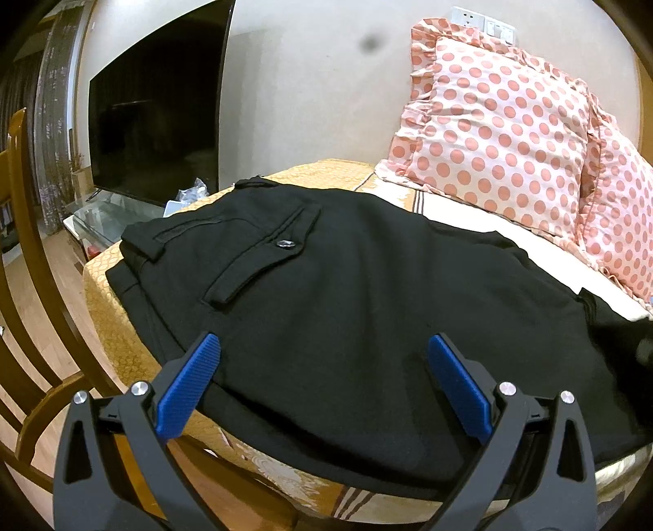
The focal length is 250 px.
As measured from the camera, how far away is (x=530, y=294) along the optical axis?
6.02 inches

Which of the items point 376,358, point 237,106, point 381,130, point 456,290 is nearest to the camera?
point 376,358

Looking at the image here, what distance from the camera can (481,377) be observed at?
72 millimetres

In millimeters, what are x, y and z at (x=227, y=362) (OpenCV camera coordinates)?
(-45, 43, 102)

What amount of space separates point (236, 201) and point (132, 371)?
234 millimetres

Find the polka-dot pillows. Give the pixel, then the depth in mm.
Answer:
[502,135], 363 mm

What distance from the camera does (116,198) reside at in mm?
1072

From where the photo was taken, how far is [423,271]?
168mm

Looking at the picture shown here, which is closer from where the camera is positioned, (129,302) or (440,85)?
(129,302)

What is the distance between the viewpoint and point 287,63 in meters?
0.556

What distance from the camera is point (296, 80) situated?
1.897 feet

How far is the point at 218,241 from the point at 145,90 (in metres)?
0.944

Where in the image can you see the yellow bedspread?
(106, 323)

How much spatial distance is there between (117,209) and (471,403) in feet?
5.366

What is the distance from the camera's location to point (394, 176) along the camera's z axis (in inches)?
19.53

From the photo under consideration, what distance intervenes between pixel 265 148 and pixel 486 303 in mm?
768

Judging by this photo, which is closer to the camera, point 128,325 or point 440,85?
point 128,325

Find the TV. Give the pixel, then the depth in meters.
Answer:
(159, 123), 0.605 meters

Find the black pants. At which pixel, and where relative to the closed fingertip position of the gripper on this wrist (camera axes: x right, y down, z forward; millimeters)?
(347, 294), offset (13, -19, 13)

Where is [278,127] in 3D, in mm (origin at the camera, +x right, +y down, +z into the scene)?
(-145, -426, 675)

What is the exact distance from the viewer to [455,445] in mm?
74
